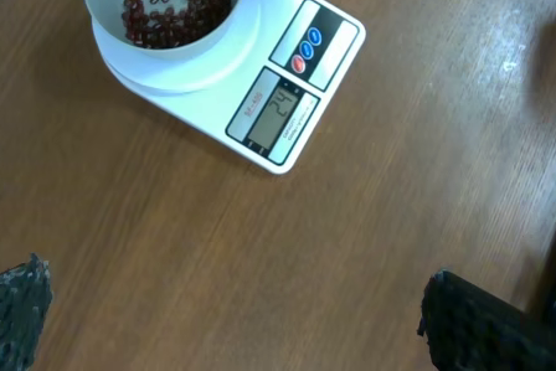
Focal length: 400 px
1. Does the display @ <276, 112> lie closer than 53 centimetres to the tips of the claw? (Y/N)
Y
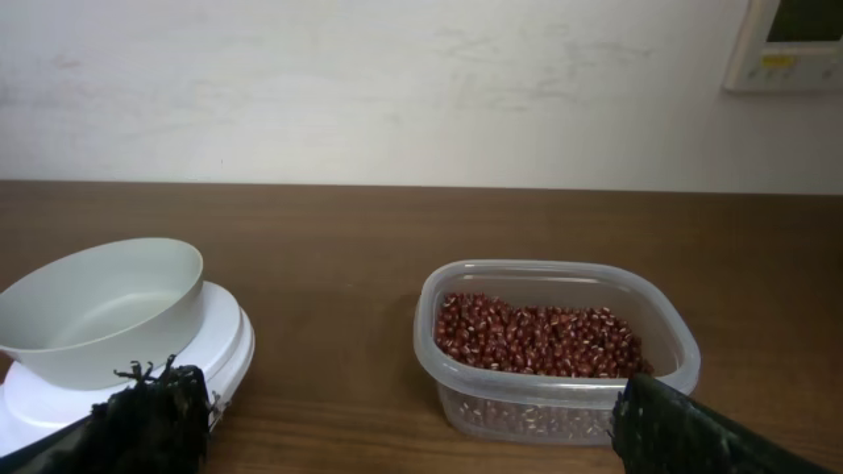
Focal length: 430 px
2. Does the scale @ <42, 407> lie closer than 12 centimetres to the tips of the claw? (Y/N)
N
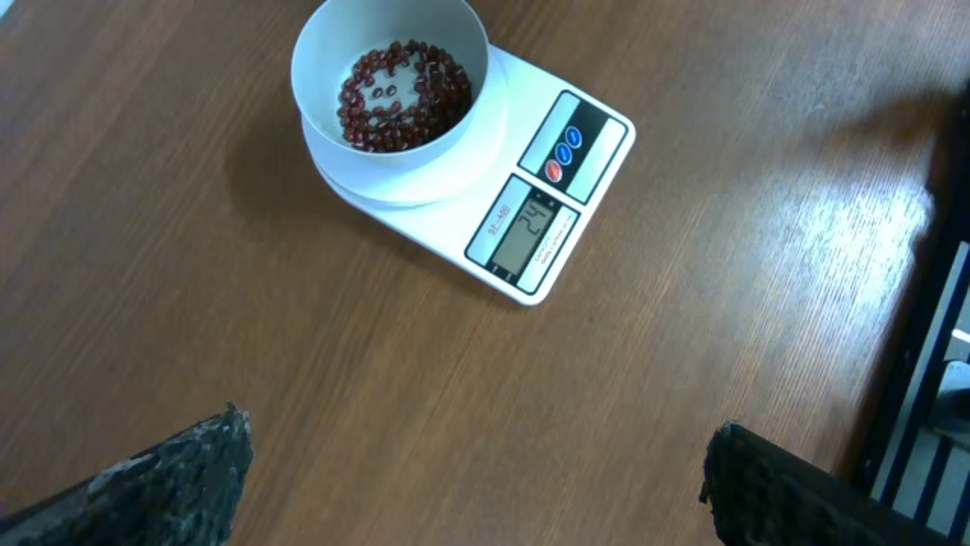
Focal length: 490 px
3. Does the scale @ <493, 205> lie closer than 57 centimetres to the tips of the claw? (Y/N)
Y
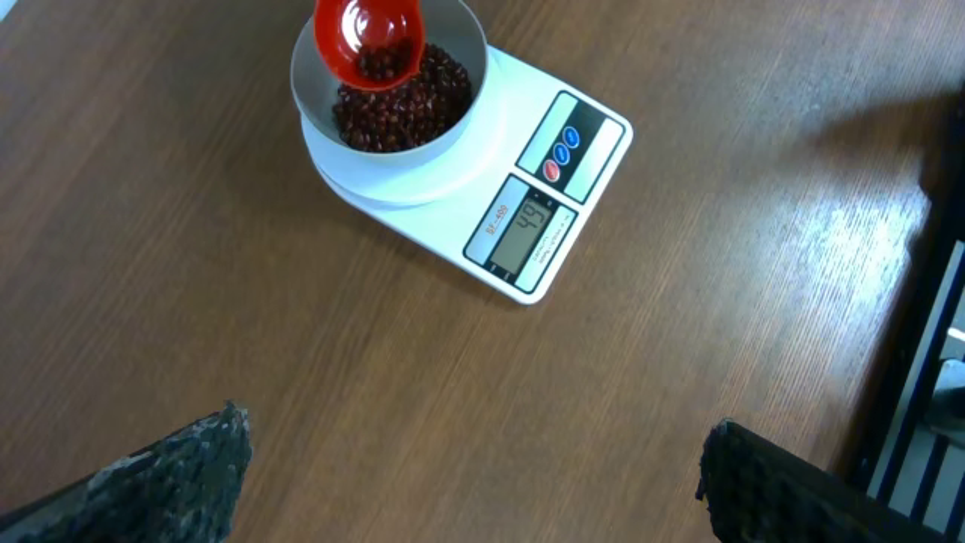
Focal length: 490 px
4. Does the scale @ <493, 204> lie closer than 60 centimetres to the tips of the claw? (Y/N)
Y
